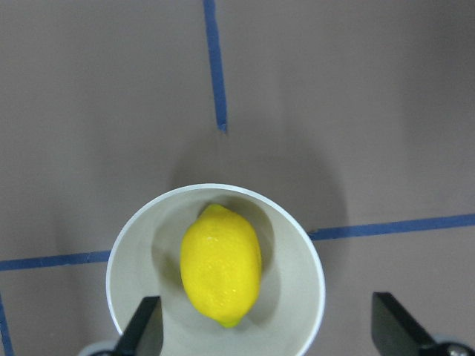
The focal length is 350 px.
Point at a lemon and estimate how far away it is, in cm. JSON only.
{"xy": [220, 254], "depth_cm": 24.0}
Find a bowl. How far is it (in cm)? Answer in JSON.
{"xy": [280, 325], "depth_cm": 27.1}
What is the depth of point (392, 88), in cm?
26.9
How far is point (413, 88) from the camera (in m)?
0.27
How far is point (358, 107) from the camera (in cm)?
27.3
